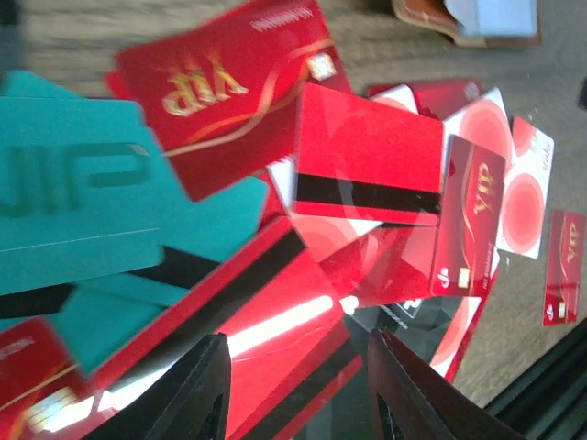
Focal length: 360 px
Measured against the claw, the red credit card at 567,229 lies right.
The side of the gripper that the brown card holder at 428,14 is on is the right.
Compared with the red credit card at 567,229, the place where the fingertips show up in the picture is lower.
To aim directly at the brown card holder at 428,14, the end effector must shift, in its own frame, up.
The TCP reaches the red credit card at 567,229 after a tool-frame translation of 205 mm right, 47 mm down and 172 mm forward.
